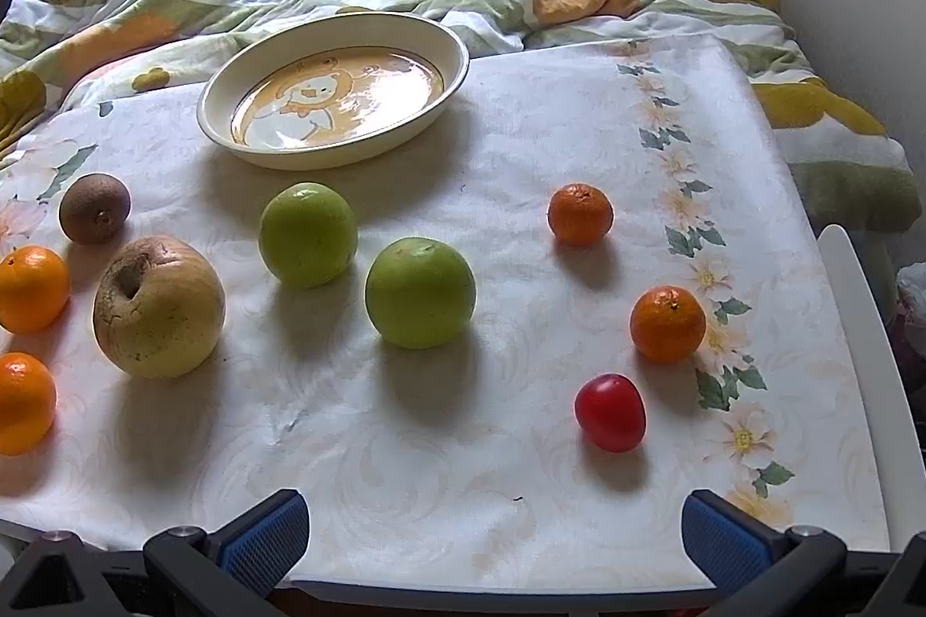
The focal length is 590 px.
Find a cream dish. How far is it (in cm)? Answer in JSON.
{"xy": [333, 89], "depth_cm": 39.9}
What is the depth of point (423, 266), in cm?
25.8
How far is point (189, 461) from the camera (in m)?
0.251
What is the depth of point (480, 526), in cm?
23.7
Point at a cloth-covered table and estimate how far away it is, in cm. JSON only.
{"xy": [403, 440], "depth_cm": 25.9}
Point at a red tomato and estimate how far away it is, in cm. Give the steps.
Position in the image: (610, 413)
Opposite edges: (598, 375), (624, 453)
Apparent size = √((624 - 598)² + (453 - 375)²) = 82 px
Physical size ≈ 3.6 cm
Distance from the camera = focal length · physical size / apparent size = 590 · 3.6 / 82 = 25.9 cm
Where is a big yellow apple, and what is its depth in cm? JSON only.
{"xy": [159, 304], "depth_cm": 23.3}
